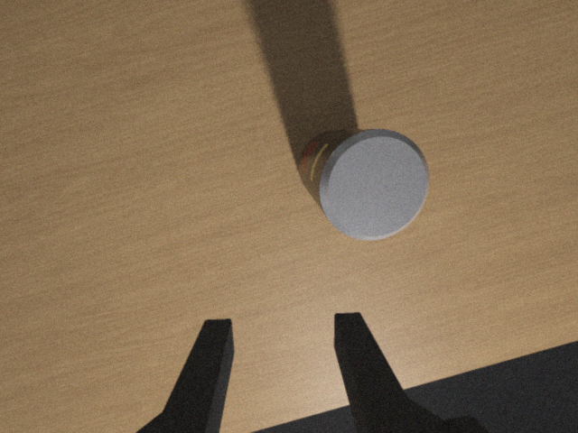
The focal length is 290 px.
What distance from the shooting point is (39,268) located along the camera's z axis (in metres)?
0.291

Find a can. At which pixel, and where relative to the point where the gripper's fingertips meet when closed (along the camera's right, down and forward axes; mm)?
(366, 180), offset (46, -64, 56)

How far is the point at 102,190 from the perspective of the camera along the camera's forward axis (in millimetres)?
275

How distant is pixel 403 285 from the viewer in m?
0.328

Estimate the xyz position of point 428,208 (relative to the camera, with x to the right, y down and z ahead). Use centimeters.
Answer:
(14.5, -0.8, 30.6)

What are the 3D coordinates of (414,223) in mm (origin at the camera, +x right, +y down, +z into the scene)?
(132, 7, 309)

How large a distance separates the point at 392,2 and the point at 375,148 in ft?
0.575

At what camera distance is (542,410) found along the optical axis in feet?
5.455

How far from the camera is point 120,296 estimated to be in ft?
1.004

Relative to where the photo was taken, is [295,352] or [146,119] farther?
[295,352]

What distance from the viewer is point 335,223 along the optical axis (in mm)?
174

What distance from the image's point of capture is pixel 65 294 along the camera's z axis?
0.301m

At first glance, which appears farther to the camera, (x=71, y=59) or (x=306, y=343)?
(x=306, y=343)

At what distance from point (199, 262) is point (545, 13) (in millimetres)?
397

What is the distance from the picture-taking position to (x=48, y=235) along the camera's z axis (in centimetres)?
28.3

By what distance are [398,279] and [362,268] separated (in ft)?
0.146

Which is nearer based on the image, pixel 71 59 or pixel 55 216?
pixel 71 59

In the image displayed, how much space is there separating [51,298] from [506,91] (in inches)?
19.42
